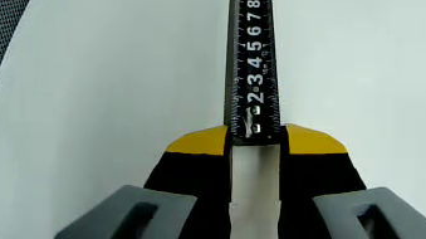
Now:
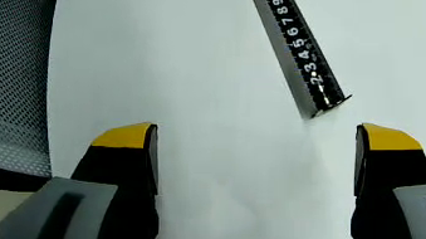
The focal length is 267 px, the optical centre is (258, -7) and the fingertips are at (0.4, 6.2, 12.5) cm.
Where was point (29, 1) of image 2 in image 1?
out of view
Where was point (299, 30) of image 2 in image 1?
[262, 32]
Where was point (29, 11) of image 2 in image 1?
out of view
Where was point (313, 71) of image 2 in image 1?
[257, 82]
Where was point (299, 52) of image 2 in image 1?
[250, 57]
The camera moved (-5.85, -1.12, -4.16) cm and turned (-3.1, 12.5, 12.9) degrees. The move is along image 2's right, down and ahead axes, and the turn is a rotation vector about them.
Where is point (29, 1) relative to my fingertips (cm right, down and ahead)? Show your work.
Same point in image 1: out of view, so can't triangulate
Estimated depth ≈ 19.6 cm
Right of the camera ≈ -23.1 cm
Down from the camera ≈ 0.8 cm
From the fingertips = (right, down, depth) − fingertips = (-23.1, 0.8, 19.6) − (0.4, 6.2, 12.5) = (-23.5, -5.4, 7.1) cm
Between the fingers? no
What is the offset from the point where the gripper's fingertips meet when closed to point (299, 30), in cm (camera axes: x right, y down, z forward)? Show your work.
Same point in image 1: (262, 32)
Lens distortion: small
With the camera's turn undone = (262, 32) rotated by (3.1, -12.5, -12.9) degrees = (211, 23)
Shift in x = 211 − 299 = -88 px
Pixels from centre = 211 − 258 = -47 px
Depth = (focal length × move right − pixels from centre × move ahead) ÷ shift = (267 × (-5.85) − (-47) × (-4.16)) ÷ (-88) = (-1561.95 − 195.52) ÷ (-88) = -1757.47 ÷ (-88) = 20.0 cm
Right of the camera = (x − centre x) × depth ÷ focal length = (299 − 258) × 20.0 ÷ 267 = 3.1 cm
Down from the camera = (y − centre y) × depth ÷ focal length = (30 − (-7)) × 20.0 ÷ 267 = 2.8 cm
From the fingertips = (right, down, depth) − fingertips = (3.1, 2.8, 20.0) − (0.4, 6.2, 12.5) = (2.7, -3.4, 7.5) cm
Between the fingers? no
